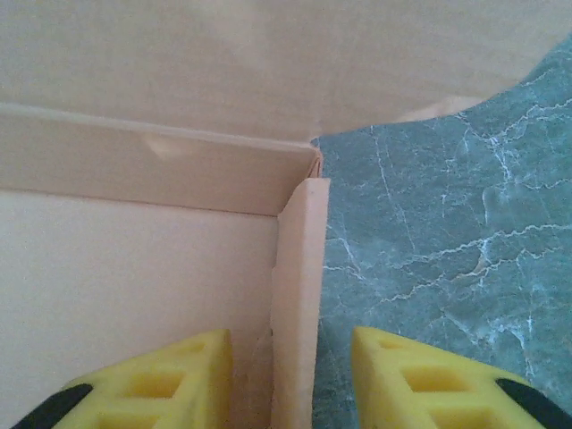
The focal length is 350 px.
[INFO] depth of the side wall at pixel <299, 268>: 7 centimetres
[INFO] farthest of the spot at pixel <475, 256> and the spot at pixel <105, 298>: the spot at pixel <475, 256>
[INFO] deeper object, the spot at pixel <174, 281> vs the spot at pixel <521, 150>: the spot at pixel <521, 150>
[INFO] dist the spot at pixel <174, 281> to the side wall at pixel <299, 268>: 5 centimetres
